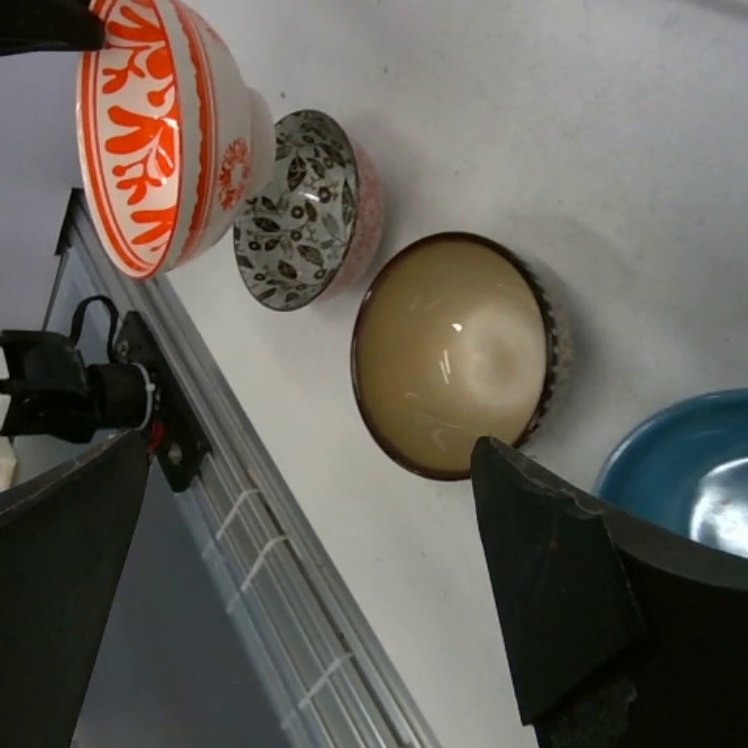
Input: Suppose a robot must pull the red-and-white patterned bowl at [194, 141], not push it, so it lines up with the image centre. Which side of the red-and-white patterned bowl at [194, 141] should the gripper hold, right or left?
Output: Right.
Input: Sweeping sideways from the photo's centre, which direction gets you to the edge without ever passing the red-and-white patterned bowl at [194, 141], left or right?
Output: Right.
